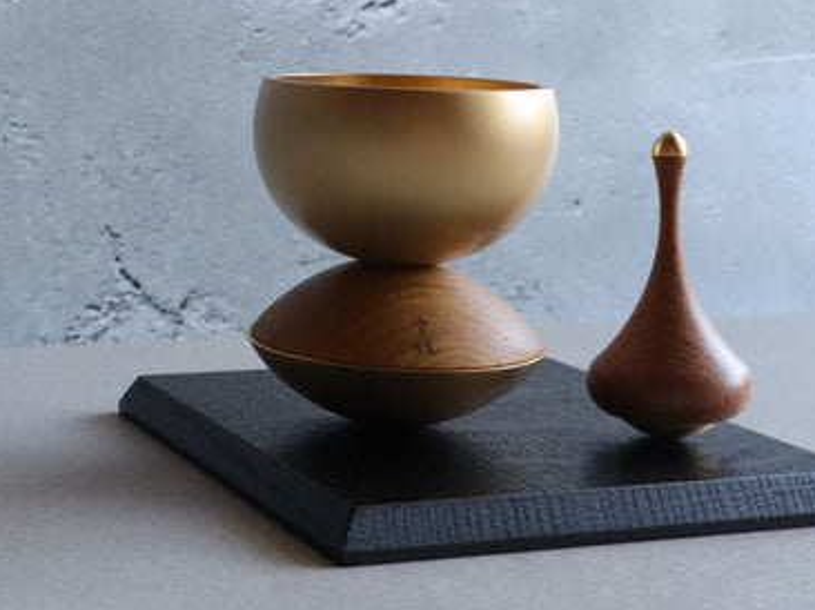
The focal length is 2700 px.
Prompt: The golden singing bowl @ (404, 159): how long? Measure in inches.
Response: 2.1 inches

Prompt: What's the biggest dimension of the teardrop-shaped wooden striker @ (669, 337)? Measure in inches.
Response: 2.3 inches

